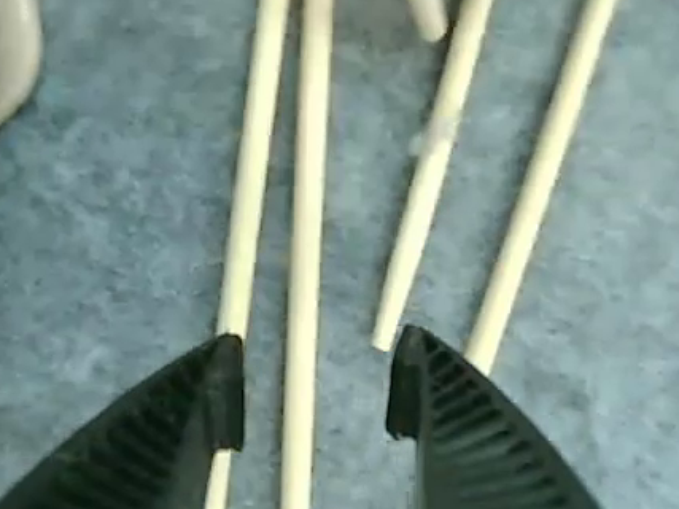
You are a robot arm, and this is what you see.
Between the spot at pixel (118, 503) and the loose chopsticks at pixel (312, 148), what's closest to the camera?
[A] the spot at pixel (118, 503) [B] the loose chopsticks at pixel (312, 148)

[A]

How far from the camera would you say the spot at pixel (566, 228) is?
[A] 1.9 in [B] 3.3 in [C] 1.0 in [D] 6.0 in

[D]

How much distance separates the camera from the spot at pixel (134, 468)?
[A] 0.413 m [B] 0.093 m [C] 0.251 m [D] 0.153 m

[B]

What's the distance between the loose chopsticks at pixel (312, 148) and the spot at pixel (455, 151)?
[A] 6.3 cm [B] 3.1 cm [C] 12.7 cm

[B]

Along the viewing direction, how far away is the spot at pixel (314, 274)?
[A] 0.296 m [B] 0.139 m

[B]

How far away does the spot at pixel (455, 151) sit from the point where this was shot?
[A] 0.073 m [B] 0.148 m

[B]

